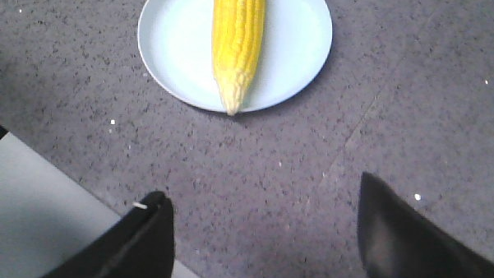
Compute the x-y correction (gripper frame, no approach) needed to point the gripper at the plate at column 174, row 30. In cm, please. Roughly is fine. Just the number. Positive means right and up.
[-9, 0]
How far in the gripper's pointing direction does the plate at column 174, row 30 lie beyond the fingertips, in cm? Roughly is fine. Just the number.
30
